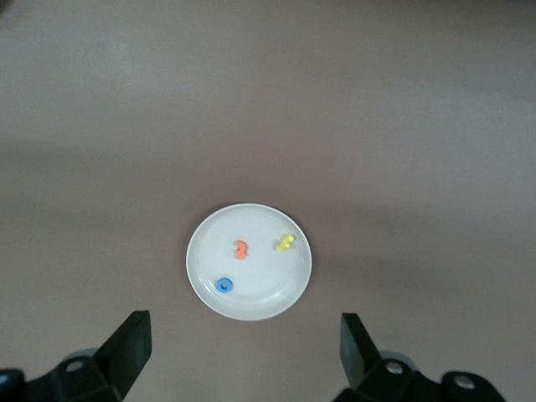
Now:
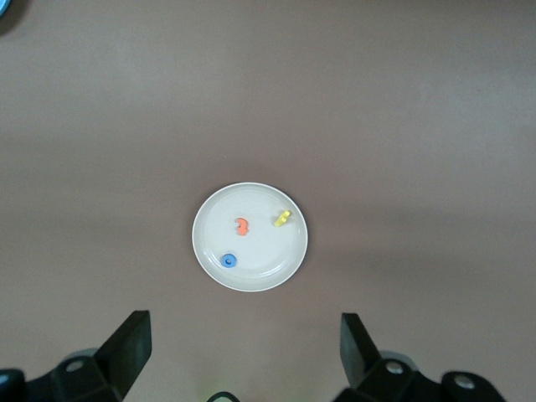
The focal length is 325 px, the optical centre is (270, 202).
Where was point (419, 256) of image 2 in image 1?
[427, 288]
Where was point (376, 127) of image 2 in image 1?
[391, 151]
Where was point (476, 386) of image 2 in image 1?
on the gripper
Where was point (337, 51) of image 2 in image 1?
[354, 67]
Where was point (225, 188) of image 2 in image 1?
[225, 208]
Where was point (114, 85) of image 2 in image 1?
[108, 88]
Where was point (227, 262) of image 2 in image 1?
[222, 287]
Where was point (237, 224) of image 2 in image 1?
[236, 247]
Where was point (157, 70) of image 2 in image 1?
[156, 76]
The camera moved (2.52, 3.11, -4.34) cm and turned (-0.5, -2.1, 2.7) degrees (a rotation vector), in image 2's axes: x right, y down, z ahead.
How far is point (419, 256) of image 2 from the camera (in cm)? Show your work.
In image 1: (427, 288)
Lens distortion: small
Without the rotation = (427, 288) rotated by (0.5, 2.1, -2.7) degrees = (446, 279)
Shift in x = 446 − 419 = 27 px
Pixels from centre = 446 − 270 = 176 px
Depth = (focal length × move right − pixels from centre × move ahead) ÷ shift = (325 × 2.52 − 176 × (-4.34)) ÷ 27 = (819 − (-763.84)) ÷ 27 = 1582.84 ÷ 27 = 58.6 cm
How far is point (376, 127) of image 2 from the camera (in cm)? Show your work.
In image 1: (391, 151)
Lens distortion: small
Without the rotation = (391, 151) rotated by (0.5, 2.1, -2.7) degrees = (402, 141)
Shift in x = 402 − 376 = 26 px
Pixels from centre = 402 − 270 = 132 px
Depth = (focal length × move right − pixels from centre × move ahead) ÷ shift = (325 × 2.52 − 132 × (-4.34)) ÷ 26 = (819 − (-572.88)) ÷ 26 = 1391.88 ÷ 26 = 53.5 cm
